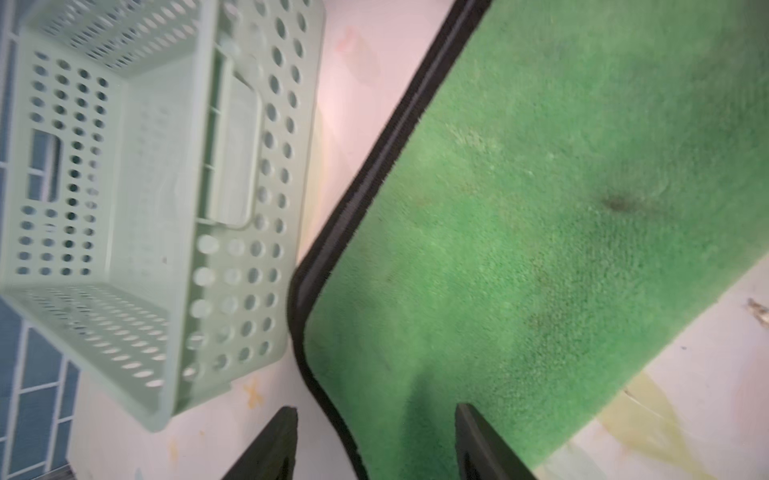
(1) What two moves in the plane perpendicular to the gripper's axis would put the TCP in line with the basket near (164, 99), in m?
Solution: 0.219 m to the left, 0.094 m up
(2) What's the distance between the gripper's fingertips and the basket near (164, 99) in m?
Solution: about 0.345 m
